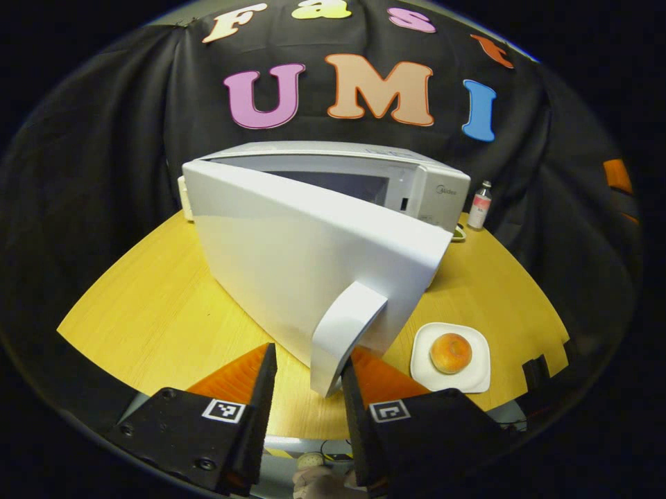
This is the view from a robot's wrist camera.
Can you measure the point at (x=281, y=228) to the point at (x=479, y=301) in cm?
Answer: It's about 41.3 centimetres.
Would you say the point at (x=349, y=134) or the point at (x=270, y=214) is farther from the camera?
Answer: It would be the point at (x=349, y=134).
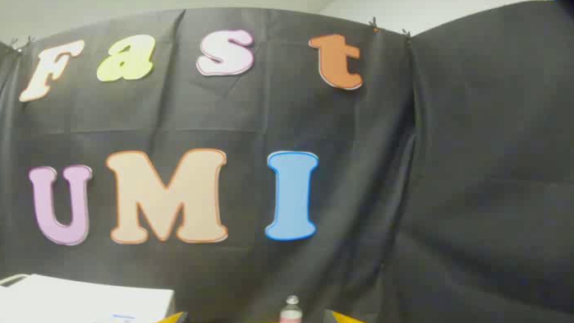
Can you measure the point at (x=409, y=187) to the point at (x=293, y=39) in cm?
Answer: It's about 72.4 centimetres.
Would you say the point at (x=209, y=306) or the point at (x=293, y=39) is farther from the camera?
Answer: It would be the point at (x=293, y=39).
